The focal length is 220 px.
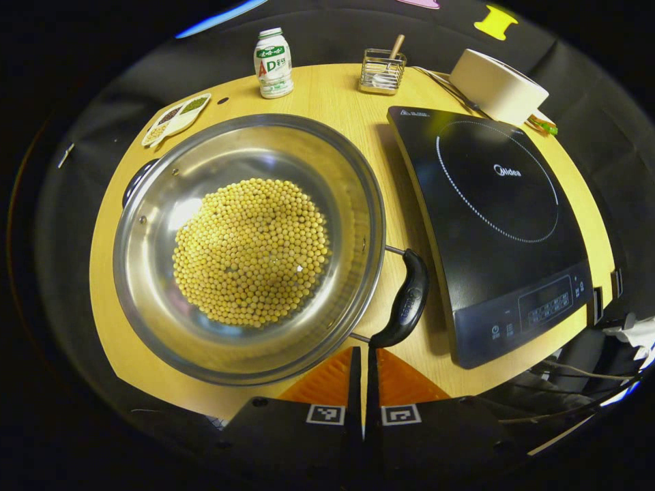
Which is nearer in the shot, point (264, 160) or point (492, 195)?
point (492, 195)

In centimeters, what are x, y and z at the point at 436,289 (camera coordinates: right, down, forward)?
(11.3, 5.3, 20.4)

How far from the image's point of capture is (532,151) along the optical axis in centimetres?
19.3

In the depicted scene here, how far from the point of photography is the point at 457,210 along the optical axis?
0.580 ft

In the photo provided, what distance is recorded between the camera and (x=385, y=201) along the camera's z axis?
0.810ft

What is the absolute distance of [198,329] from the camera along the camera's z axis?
18.5cm

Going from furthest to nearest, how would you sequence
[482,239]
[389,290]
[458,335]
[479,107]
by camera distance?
[479,107], [389,290], [482,239], [458,335]

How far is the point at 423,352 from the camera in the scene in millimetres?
186

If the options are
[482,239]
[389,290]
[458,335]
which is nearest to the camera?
[458,335]

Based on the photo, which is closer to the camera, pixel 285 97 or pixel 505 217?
pixel 505 217

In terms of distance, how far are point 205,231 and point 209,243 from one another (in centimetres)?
1.9

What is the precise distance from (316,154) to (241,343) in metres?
0.229

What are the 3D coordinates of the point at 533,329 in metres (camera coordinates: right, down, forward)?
(0.203, 0.099, 0.130)

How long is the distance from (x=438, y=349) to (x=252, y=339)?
0.625 ft

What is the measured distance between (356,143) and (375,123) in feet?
0.226

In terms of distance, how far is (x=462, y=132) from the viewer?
0.681ft

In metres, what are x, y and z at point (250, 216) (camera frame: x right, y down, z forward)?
(-0.087, -0.036, 0.231)

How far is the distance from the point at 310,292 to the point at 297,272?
2.5 cm

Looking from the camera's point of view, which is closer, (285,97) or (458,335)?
(458,335)

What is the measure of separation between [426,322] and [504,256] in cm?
11.1

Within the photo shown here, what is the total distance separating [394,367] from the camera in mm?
101

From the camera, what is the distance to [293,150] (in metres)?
0.225

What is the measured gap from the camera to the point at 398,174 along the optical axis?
259mm
